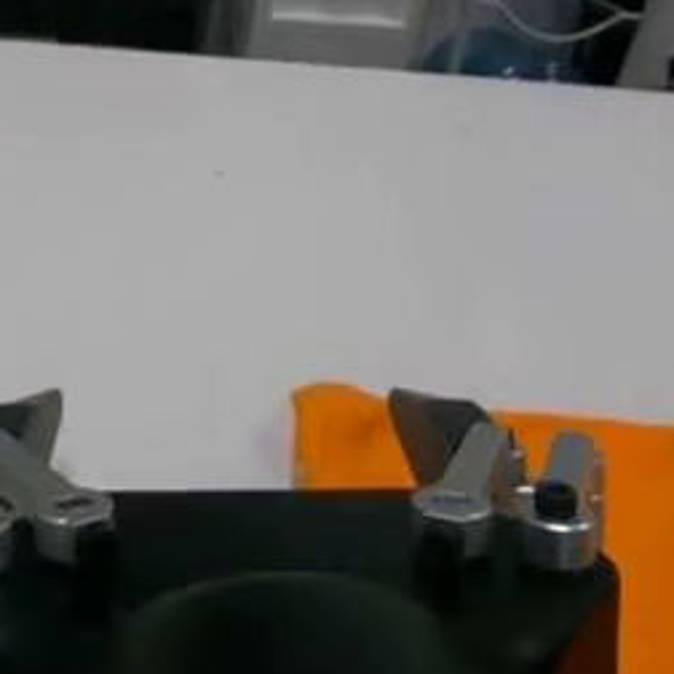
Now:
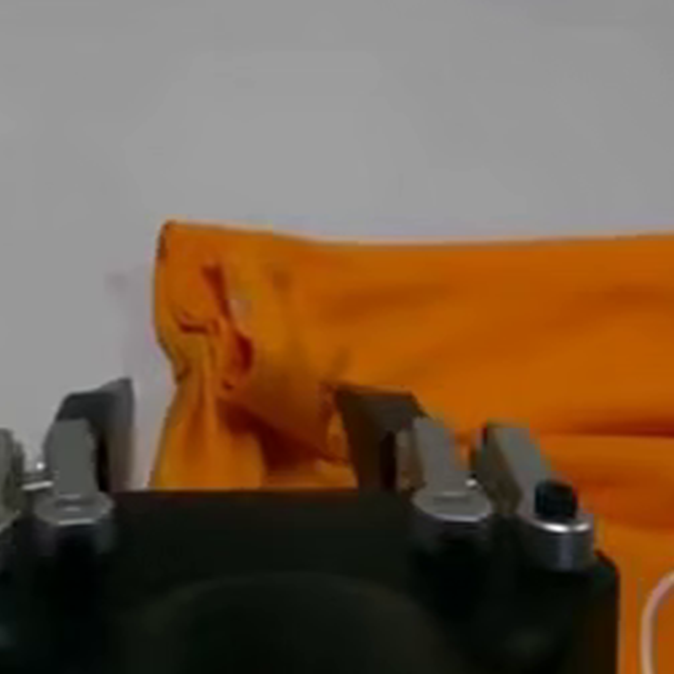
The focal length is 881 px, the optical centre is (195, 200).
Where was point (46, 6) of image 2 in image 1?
[98, 314]
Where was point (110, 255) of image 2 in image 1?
out of view
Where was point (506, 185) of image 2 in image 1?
out of view
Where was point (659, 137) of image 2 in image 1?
out of view
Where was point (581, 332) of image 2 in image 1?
out of view
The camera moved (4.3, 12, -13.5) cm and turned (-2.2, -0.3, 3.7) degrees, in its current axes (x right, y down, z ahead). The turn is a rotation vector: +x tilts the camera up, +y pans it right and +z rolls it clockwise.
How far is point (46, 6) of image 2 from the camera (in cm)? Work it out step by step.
In image 1: (98, 314)
Lens distortion: small
Without the rotation = (98, 314) rotated by (2.2, 0.3, -3.7) degrees = (110, 286)
Parallax in y = 286 - 6 = 280 px
Pixels from centre = 286 - 200 = 86 px
Depth = (focal length × move down - pixels from centre × move ahead) / parallax = (881 × 12 - 86 × (-13.5)) / 280 = (10572 - (-1161)) / 280 = 11733 / 280 = 41.9 cm
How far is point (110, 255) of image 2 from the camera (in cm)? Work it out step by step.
In image 1: out of view, so can't triangulate
Depth ≈ 27.2 cm
